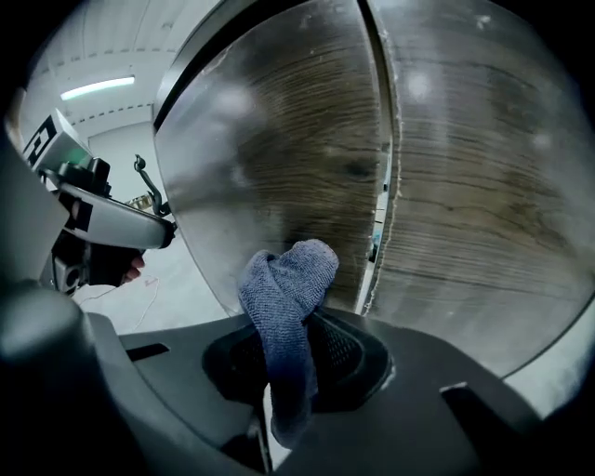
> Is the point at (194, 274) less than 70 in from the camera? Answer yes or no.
yes
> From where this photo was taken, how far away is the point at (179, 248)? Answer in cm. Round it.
~116 cm
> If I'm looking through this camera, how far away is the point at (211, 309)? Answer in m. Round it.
~0.61 m
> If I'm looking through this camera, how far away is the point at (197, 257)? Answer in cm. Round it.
~27 cm
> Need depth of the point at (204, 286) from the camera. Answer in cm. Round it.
~72 cm
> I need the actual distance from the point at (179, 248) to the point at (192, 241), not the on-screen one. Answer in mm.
~1351 mm
